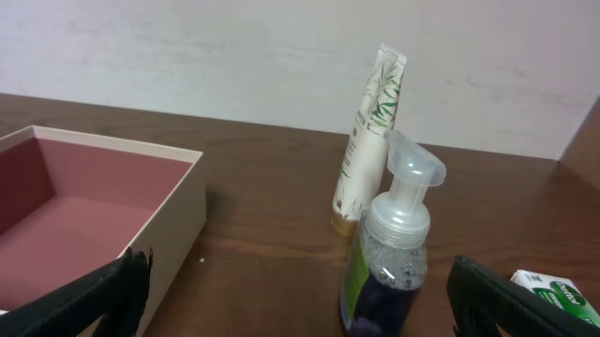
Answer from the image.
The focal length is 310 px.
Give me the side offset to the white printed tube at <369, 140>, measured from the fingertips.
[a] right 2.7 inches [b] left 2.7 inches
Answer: [a]
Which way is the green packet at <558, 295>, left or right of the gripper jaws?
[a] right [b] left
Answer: [a]
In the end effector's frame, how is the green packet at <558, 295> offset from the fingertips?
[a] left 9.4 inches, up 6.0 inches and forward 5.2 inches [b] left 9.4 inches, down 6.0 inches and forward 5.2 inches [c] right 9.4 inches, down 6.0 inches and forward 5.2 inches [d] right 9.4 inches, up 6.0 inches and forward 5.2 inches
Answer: [c]
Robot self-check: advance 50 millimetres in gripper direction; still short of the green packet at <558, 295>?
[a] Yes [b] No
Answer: [a]
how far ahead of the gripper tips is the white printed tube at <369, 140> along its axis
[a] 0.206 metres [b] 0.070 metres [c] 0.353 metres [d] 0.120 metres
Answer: [a]
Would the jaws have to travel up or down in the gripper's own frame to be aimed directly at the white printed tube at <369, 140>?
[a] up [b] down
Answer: [b]
